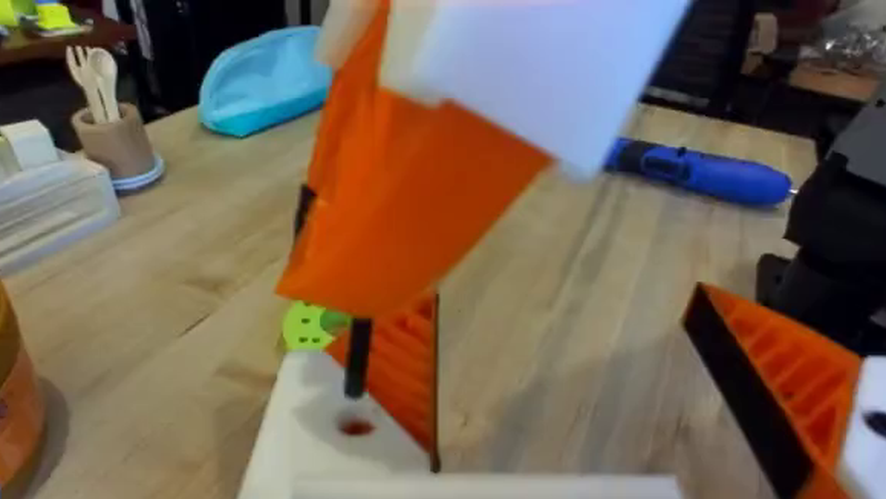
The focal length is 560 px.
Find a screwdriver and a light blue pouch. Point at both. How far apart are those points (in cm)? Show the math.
Screwdriver: pixel (738, 181), depth ≈ 59.9 cm
Light blue pouch: pixel (265, 83), depth ≈ 68.8 cm
Offset across the image ≈ 55.1 cm
Depth offset = 68.8 − 59.9 = 8.9 cm
Distance = √(offset across the image² + depth offset²) = √(55.1² + 8.9²) = 55.8 cm
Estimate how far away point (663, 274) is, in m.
0.505
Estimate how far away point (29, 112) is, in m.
2.508
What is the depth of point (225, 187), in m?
0.577
